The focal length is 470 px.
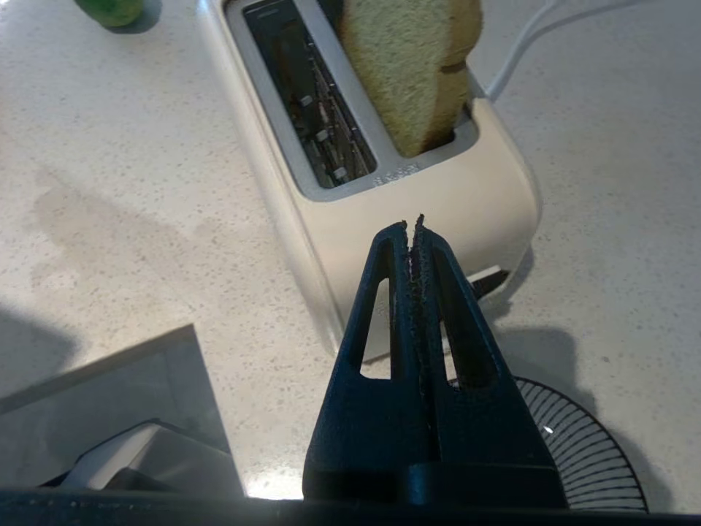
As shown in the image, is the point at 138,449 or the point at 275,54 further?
the point at 138,449

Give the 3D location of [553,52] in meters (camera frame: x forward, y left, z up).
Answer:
(0.446, -0.195, 0.201)

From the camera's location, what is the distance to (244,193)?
37.5cm

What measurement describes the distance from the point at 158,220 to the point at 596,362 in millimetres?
352

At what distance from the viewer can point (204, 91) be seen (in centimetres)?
41.3

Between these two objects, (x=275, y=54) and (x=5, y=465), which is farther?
(x=5, y=465)

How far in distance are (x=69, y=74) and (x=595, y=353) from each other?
0.506m

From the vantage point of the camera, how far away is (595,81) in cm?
43.2

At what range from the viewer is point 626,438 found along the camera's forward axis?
324 mm

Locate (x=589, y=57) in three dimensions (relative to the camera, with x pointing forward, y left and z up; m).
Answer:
(0.441, -0.228, 0.196)

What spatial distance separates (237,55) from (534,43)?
0.343m

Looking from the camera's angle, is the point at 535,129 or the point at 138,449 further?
the point at 138,449

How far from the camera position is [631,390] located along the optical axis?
0.335 m

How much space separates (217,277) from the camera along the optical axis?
35.4 cm

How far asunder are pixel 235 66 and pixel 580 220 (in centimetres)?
30.0

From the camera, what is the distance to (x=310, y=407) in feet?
1.050

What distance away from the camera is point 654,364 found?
0.341 meters
